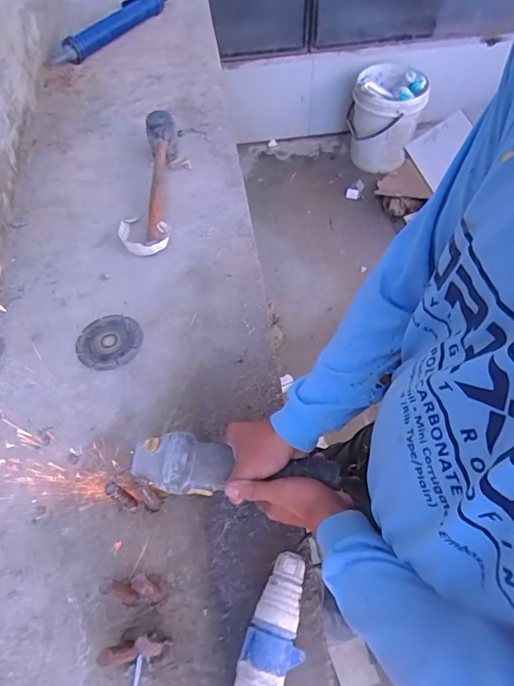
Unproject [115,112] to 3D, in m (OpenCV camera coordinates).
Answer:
(-0.329, -0.539, 1.049)

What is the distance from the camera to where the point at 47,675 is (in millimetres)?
501

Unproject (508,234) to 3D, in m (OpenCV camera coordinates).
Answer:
(0.134, -0.058, 0.239)

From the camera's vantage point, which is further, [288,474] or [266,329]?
[266,329]

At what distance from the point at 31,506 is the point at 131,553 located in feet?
0.489

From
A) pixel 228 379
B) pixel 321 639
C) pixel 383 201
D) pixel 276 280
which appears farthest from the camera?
pixel 383 201

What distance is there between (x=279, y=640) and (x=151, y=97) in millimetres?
1102

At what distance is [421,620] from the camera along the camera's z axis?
0.296 m

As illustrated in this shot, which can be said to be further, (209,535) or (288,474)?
(209,535)

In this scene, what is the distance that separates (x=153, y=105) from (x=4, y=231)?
0.481 meters

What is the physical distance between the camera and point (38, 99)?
100.5 centimetres

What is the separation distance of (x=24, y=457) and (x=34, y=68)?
883 millimetres

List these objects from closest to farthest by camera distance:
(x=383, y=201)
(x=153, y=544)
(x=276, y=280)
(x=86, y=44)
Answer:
(x=153, y=544) → (x=86, y=44) → (x=276, y=280) → (x=383, y=201)

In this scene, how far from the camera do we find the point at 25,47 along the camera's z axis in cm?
96.4

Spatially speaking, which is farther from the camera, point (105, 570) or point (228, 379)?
point (228, 379)

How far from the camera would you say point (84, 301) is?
2.492ft

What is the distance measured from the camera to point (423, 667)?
27.3 cm

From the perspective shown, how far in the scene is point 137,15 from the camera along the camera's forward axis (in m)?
1.161

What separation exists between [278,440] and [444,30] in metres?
2.015

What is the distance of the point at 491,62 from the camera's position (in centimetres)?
189.1

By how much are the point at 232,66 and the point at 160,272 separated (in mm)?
1267

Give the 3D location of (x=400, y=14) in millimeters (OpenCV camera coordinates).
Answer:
(560, -1282, 1755)

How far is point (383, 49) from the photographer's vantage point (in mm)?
1818
